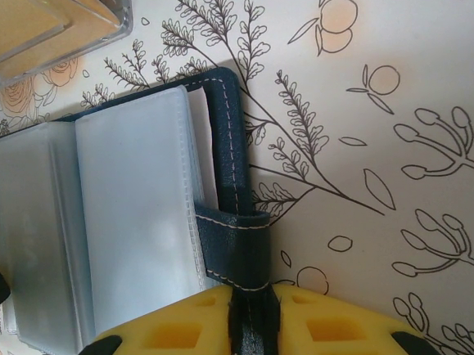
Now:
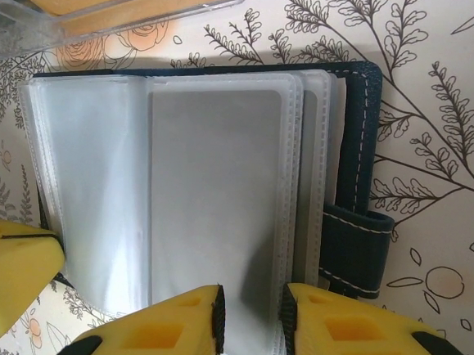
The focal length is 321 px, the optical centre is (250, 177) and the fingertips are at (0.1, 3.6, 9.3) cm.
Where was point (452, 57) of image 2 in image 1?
[291, 65]
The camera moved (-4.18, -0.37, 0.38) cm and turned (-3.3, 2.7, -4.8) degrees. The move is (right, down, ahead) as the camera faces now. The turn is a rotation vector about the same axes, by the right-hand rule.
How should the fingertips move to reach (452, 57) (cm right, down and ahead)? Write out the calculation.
In image 1: (291, 65)
Lens distortion: small
With the camera's turn undone = (291, 65) rotated by (3.3, -2.7, 4.8) degrees = (287, 48)
Disparity in x = 287 - 452 = -165 px
Pixels from centre = 287 - 250 = 37 px
Depth = (focal length * move right - pixels from centre * move ahead) / disparity = (321 * (-4.18) - 37 * 0.38) / (-165) = (-1341.78 - 14.06) / (-165) = -1355.84 / (-165) = 8.2 cm
Right of the camera = (x - centre x) * depth / focal length = (452 - 250) * 8.2 / 321 = 5.2 cm
Down from the camera = (y - centre y) * depth / focal length = (57 - 177) * 8.2 / 321 = -3.1 cm
From the fingertips = (right, down, depth) - fingertips = (5.2, -3.1, 8.2) - (0.1, 3.6, 9.3) = (5.1, -6.7, -1.1) cm
Between the fingers? no
